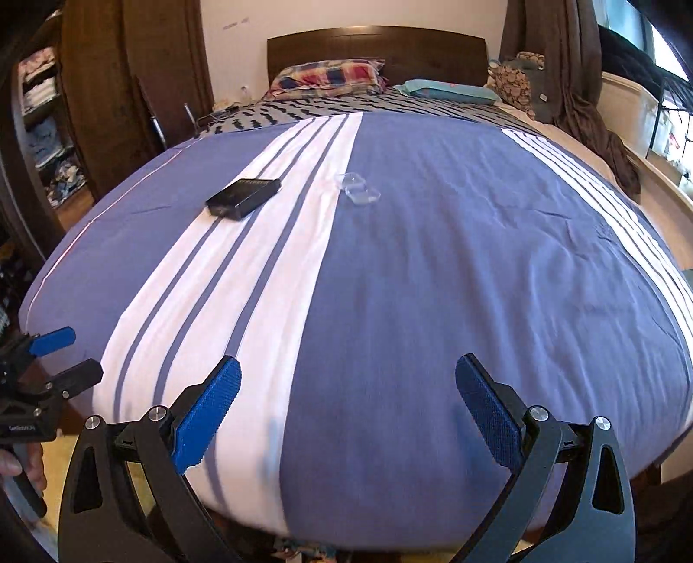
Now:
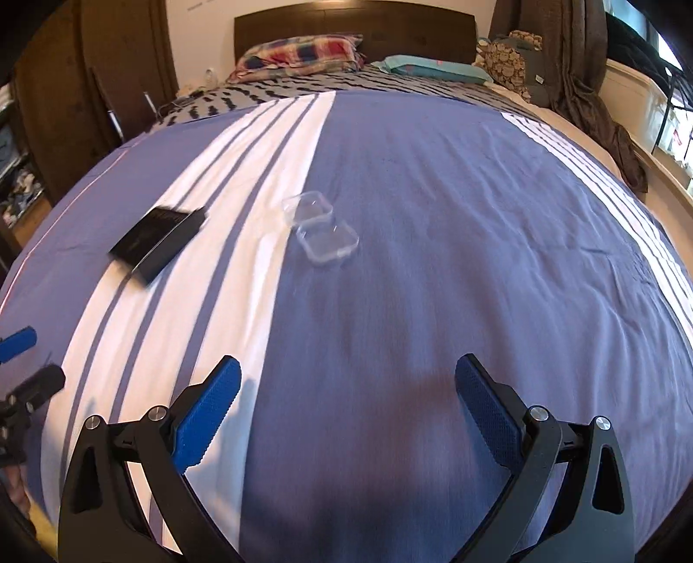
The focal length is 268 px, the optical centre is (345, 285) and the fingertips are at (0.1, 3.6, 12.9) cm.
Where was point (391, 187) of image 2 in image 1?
[402, 173]
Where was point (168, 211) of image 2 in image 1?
[253, 180]
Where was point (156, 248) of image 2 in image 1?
[251, 196]
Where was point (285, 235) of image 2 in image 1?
[337, 192]
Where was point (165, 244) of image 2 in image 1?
[257, 195]
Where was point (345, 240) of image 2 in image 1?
[373, 194]
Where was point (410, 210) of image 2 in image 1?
[414, 183]
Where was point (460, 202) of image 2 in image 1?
[446, 181]
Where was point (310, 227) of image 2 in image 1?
[352, 189]
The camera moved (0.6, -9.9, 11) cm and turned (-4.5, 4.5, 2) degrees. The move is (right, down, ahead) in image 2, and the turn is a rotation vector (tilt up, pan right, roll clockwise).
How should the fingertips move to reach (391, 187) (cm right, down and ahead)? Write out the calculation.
Match in image 1: (402, 173)
Lens distortion: too large to triangulate
Depth ≈ 22.9 cm
Right of the camera ≈ 4.2 cm
Down from the camera ≈ -8.9 cm
From the fingertips = (right, down, depth) - fingertips = (4.2, -8.9, 22.9) - (0.1, 3.6, 12.9) = (4.1, -12.5, 10.0) cm
Between the fingers? no
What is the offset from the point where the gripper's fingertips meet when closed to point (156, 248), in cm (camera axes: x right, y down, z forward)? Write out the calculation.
Match in image 1: (251, 196)
Lens distortion: too large to triangulate
Depth ≈ 16.2 cm
Right of the camera ≈ -14.1 cm
Down from the camera ≈ -2.8 cm
From the fingertips = (right, down, depth) - fingertips = (-14.1, -2.8, 16.2) - (0.1, 3.6, 12.9) = (-14.2, -6.4, 3.3) cm
Between the fingers? no
